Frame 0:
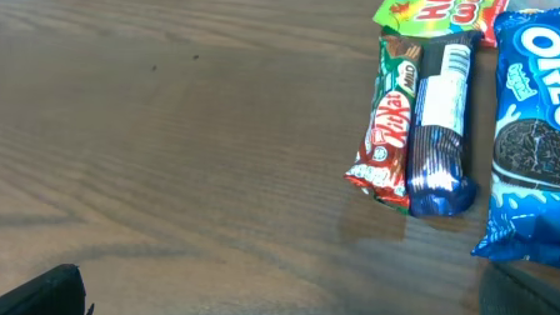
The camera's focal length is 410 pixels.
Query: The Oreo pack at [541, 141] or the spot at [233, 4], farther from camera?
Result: The spot at [233, 4]
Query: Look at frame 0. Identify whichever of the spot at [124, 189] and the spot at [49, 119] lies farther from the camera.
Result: The spot at [49, 119]
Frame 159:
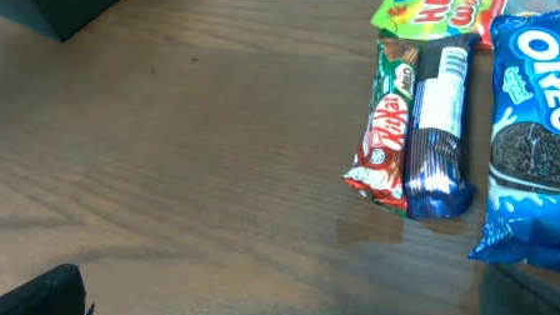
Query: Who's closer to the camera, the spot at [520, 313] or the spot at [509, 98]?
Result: The spot at [520, 313]
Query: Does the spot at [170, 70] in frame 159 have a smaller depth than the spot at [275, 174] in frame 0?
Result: No
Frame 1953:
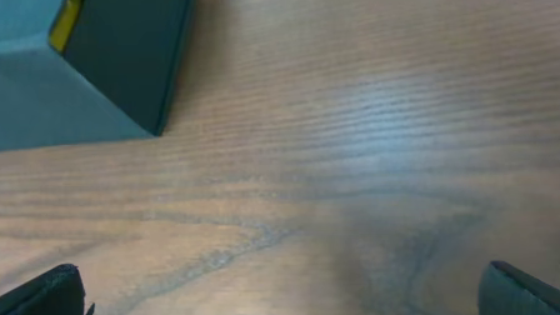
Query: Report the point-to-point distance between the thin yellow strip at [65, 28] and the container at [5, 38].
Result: ~2.7 cm
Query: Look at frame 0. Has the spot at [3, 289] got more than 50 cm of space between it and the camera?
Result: No
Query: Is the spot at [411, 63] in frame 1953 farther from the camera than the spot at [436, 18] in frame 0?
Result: No
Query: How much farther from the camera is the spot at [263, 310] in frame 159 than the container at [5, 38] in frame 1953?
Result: 3.6 cm
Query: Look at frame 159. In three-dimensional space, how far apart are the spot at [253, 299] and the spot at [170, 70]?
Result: ~21.4 cm
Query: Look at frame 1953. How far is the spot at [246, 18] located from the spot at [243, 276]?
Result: ~16.9 cm
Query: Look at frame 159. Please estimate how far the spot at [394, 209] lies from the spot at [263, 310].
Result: ~8.9 cm
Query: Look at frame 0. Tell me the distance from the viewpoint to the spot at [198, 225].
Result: ~24.9 cm
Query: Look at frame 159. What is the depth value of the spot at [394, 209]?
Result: ~22.5 cm
